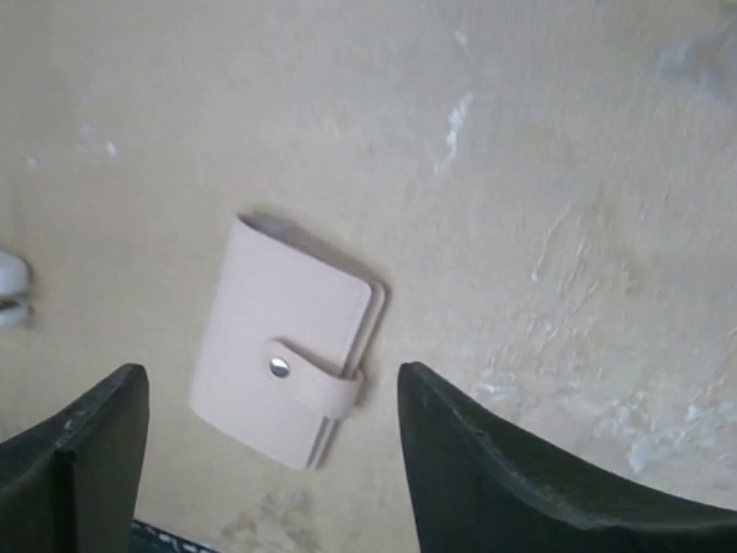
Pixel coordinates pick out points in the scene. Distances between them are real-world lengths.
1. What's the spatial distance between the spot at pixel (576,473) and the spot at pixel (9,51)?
390 mm
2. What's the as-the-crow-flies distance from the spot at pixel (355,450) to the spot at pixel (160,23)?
221 mm
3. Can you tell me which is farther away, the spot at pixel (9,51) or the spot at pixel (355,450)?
The spot at pixel (9,51)
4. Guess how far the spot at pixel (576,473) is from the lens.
88 mm
